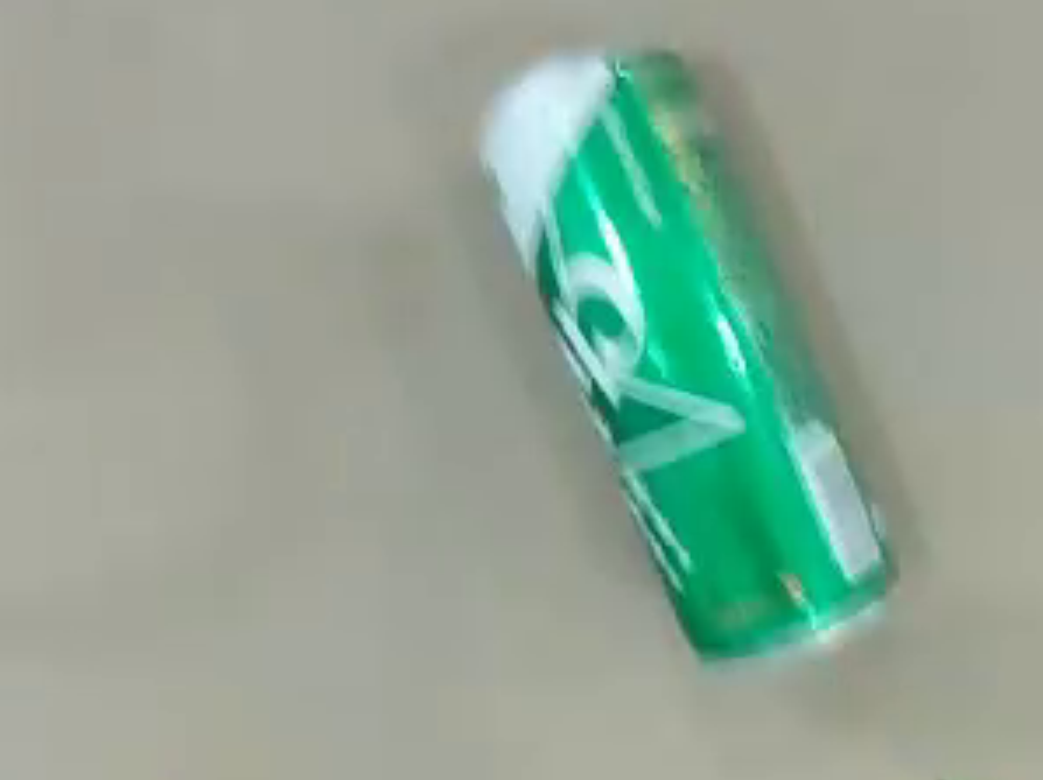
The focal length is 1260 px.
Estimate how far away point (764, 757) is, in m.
0.322
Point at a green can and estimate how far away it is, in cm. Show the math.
Location: (621, 204)
Edge pixels: (560, 57), (811, 639)
Apparent size = √((811 - 560)² + (639 - 57)²) = 634 px
Physical size ≈ 13.8 cm
Depth = focal length × physical size / apparent size = 1260 × 13.8 / 634 = 27.4 cm
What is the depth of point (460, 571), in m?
0.347
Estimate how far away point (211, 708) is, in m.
0.385
